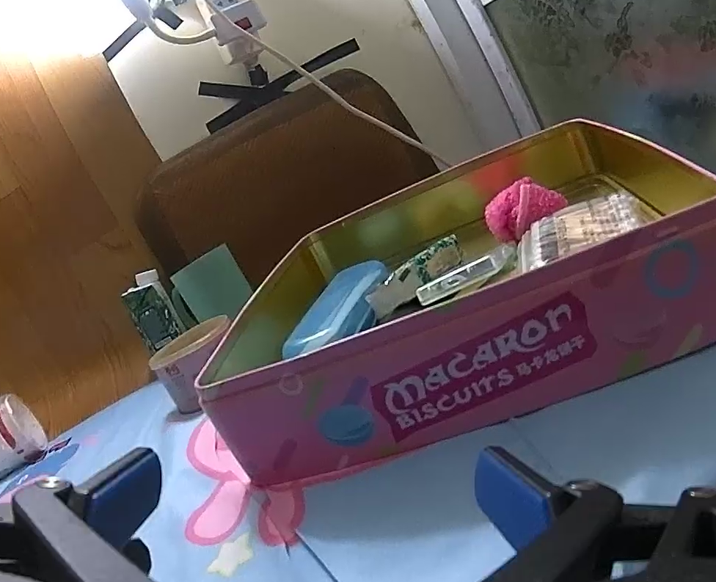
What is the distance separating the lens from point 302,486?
28.0 centimetres

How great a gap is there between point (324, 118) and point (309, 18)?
0.510ft

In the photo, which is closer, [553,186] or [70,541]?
[70,541]

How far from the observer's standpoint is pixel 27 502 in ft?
0.245

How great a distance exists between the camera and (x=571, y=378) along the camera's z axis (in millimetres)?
242

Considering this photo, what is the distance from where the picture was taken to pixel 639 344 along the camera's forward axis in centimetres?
23.0

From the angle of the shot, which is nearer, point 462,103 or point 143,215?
point 143,215

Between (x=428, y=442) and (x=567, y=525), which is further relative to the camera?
(x=428, y=442)

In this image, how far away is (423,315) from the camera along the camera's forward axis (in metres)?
0.240

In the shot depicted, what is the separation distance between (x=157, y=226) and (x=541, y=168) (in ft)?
1.515

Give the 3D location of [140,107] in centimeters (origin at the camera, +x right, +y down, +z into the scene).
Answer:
(-27.7, -24.2, 64.3)

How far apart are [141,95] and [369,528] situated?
0.617 metres

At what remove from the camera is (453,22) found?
0.686 meters

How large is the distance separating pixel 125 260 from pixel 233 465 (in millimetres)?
437

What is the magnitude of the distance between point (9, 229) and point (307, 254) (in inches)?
16.41

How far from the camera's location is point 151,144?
65.2 centimetres

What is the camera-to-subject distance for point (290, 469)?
28.5cm

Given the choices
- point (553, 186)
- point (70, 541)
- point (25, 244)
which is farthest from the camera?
point (25, 244)

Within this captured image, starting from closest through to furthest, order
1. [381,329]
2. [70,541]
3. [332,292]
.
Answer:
[70,541], [381,329], [332,292]

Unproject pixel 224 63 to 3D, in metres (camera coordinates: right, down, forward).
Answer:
(-0.169, -0.300, 0.658)

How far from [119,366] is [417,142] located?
1.627 ft

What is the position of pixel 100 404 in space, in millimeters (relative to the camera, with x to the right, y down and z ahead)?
(-349, 152, 673)

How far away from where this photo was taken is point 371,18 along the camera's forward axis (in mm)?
702
